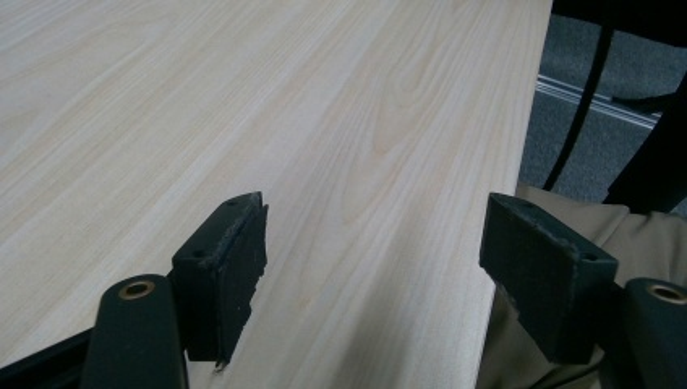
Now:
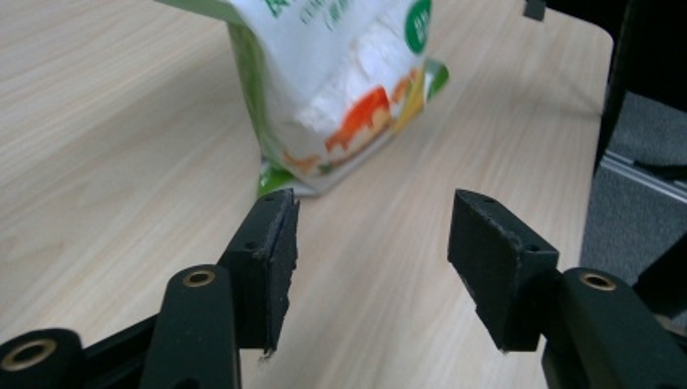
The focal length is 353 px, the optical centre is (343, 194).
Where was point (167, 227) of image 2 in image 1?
[77, 144]
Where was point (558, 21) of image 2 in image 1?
out of view
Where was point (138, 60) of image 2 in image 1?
out of view
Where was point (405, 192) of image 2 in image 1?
[339, 91]
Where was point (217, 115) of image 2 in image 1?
[134, 36]
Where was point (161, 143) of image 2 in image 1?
[69, 66]
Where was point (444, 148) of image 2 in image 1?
[382, 48]
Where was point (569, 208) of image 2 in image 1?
[515, 94]
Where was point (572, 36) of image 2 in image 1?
out of view
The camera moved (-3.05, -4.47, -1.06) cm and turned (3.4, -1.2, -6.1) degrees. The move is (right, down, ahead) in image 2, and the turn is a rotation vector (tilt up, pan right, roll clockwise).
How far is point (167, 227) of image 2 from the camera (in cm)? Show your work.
Match in image 1: (77, 144)
Lens distortion: small
Corrected for the turn = (77, 144) rotated by (-3.4, 1.2, 6.1) degrees = (96, 139)
Parallax in y = 139 - 227 = -88 px
Pixels from centre = 139 - 194 = -55 px
Depth = (focal length * move down - pixels from centre * move ahead) / parallax = (353 * (-4.47) - (-55) * (-1.06)) / (-88) = (-1577.91 - 58.3) / (-88) = -1636.21 / (-88) = 18.6 cm
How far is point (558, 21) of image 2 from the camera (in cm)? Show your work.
Match in image 1: out of view, so can't triangulate
Depth by eye: about 36.9 cm
